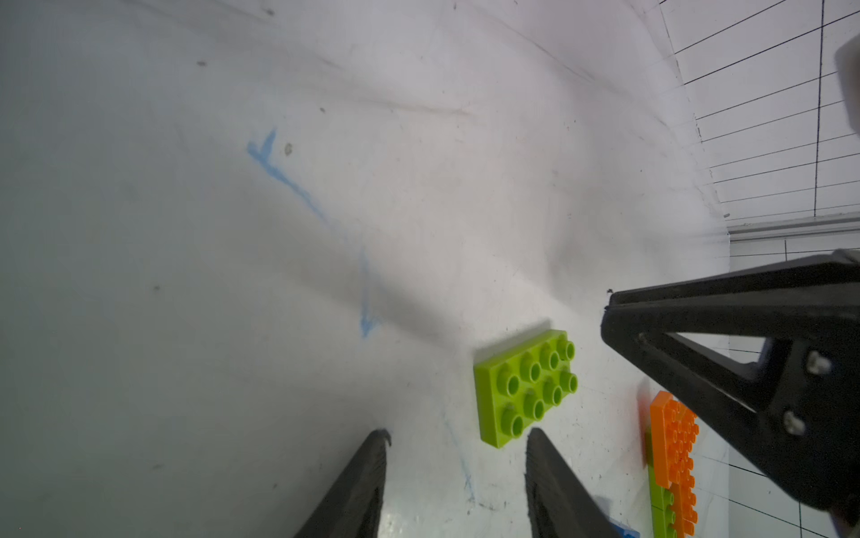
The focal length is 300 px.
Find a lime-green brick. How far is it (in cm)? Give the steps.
Pixel: (524, 379)
Edges: (507, 350), (540, 419)
Span in the image = √((540 − 507)² + (419 − 350)²) = 76 px
Actual span ≈ 3.6 cm
Depth = focal length × actual span / span in the image = 300 × 3.6 / 76 = 14.2 cm
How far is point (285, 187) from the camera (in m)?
0.082
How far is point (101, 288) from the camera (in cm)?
5.9
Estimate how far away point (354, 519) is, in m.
0.066
